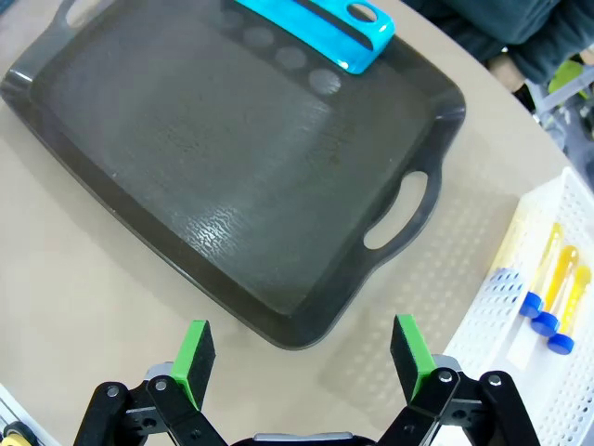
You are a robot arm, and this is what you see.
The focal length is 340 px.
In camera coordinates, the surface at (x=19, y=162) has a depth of 9.3 in.
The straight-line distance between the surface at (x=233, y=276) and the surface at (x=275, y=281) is 1.3 in.
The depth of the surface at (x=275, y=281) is 10.1 in.
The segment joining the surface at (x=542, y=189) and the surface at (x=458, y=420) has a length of 11.2 in.
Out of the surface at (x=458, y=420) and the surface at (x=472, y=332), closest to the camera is the surface at (x=458, y=420).
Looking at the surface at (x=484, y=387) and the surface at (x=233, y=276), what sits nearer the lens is the surface at (x=484, y=387).
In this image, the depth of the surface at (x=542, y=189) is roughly 10.7 in.
